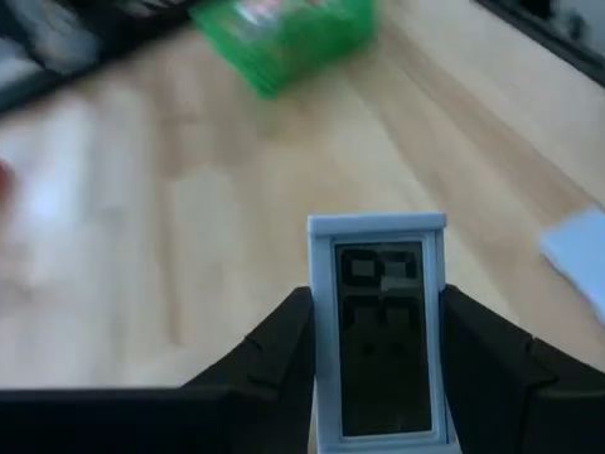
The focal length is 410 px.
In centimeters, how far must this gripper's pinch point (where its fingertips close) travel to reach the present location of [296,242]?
16.0

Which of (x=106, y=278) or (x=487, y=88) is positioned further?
(x=106, y=278)

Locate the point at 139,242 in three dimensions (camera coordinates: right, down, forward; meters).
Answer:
(-0.122, 0.012, 0.320)

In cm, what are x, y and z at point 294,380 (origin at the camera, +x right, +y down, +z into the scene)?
(-0.1, 2.5, 6.7)

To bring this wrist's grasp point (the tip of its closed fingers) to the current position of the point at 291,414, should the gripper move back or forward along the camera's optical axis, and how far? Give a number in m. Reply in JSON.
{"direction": "back", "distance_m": 0.042}

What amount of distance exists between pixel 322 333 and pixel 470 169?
0.196 metres

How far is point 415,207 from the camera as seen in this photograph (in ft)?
0.812

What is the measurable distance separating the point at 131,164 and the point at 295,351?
14.25 inches

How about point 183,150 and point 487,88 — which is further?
point 183,150

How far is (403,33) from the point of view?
1.188 ft

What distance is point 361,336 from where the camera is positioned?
9.4 centimetres

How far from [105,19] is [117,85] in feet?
0.295

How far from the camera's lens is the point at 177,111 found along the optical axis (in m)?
0.416

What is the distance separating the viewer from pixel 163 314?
0.890ft

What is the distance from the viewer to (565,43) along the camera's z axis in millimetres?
282

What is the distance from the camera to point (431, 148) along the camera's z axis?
0.270 metres

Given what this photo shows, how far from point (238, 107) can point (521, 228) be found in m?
0.269

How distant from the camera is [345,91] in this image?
340 mm

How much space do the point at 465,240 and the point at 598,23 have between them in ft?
0.692

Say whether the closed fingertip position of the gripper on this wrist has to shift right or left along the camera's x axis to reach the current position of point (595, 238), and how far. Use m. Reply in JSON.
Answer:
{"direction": "right", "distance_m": 0.119}

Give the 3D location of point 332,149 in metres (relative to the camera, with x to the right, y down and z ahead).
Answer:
(0.023, -0.058, 0.305)

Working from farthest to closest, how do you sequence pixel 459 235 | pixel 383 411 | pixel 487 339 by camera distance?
pixel 459 235 → pixel 383 411 → pixel 487 339

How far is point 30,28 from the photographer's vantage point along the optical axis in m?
0.506

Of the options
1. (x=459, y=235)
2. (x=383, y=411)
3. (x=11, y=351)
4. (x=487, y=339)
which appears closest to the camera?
(x=487, y=339)

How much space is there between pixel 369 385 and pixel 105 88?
51.9 cm

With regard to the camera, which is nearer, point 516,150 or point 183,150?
point 516,150

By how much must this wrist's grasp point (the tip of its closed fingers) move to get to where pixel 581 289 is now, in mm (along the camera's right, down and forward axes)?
(106, 8, 65)
